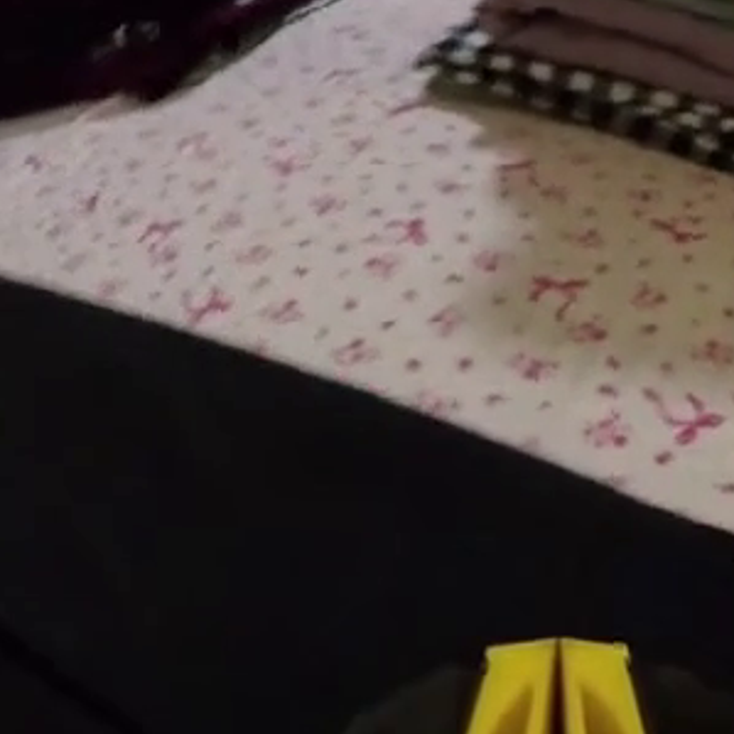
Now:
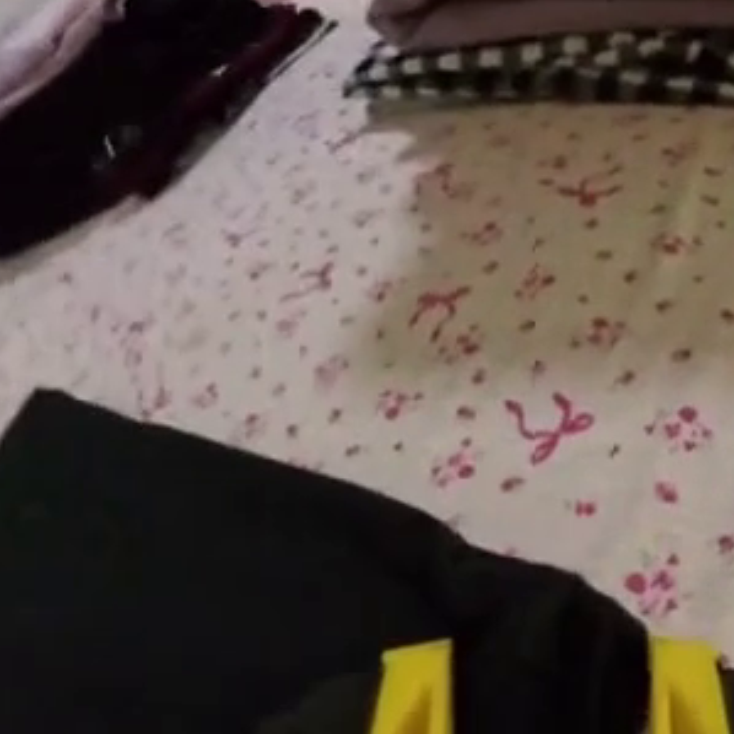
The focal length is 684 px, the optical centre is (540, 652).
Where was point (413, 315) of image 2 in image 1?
[532, 292]
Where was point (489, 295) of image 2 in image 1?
[606, 293]
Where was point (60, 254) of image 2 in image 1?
[20, 137]
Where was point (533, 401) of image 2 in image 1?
[669, 394]
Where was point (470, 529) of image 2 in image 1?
[633, 489]
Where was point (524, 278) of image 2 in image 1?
[636, 288]
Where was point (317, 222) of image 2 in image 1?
[391, 176]
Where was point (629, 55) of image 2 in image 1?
[710, 124]
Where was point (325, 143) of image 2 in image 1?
[376, 104]
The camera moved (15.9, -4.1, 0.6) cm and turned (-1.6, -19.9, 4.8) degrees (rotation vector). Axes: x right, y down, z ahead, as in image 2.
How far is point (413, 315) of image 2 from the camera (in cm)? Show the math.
Match in image 1: (532, 292)
Lens distortion: too large to triangulate
Depth ≈ 31.7 cm
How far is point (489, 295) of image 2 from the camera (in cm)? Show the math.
Match in image 1: (606, 293)
Lens distortion: too large to triangulate
Depth ≈ 30.4 cm
